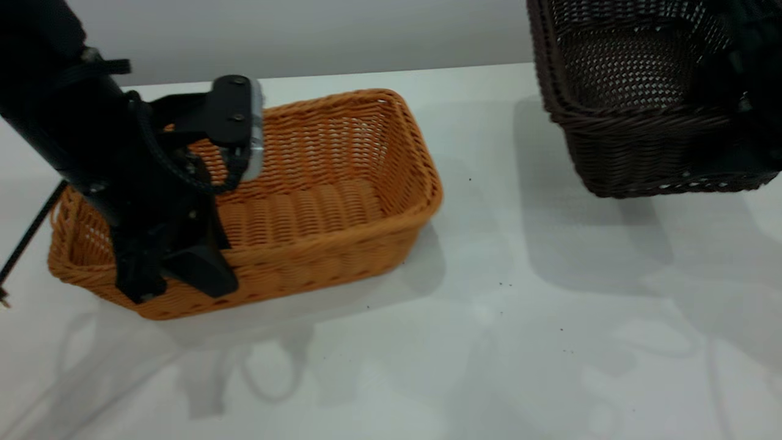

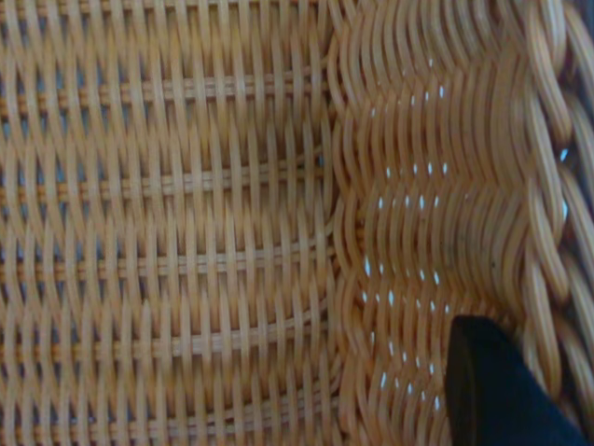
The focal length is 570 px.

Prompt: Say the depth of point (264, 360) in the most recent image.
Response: 7.4 inches

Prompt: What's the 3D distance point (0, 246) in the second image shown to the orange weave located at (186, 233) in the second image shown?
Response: 2.3 inches

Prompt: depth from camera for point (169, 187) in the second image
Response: 7.2 inches

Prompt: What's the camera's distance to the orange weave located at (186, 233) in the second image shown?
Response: 7.3 inches

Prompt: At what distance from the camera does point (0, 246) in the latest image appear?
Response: 7.3 inches

